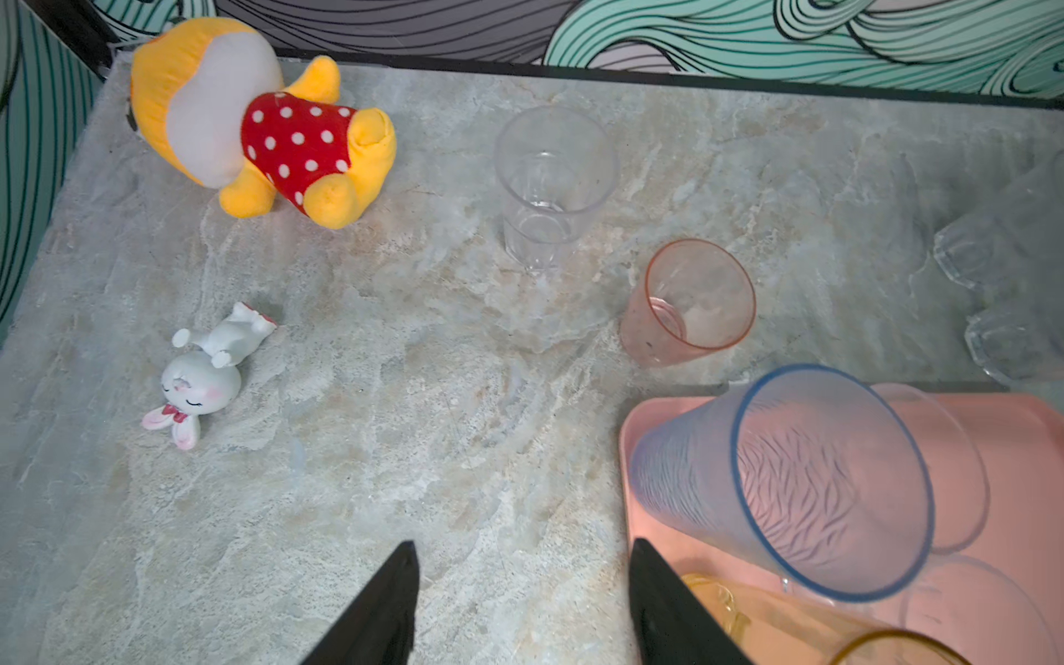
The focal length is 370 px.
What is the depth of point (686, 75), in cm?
43.4
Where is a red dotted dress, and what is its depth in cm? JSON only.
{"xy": [293, 132], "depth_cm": 26.9}
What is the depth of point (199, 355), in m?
0.248
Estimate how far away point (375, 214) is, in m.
0.326
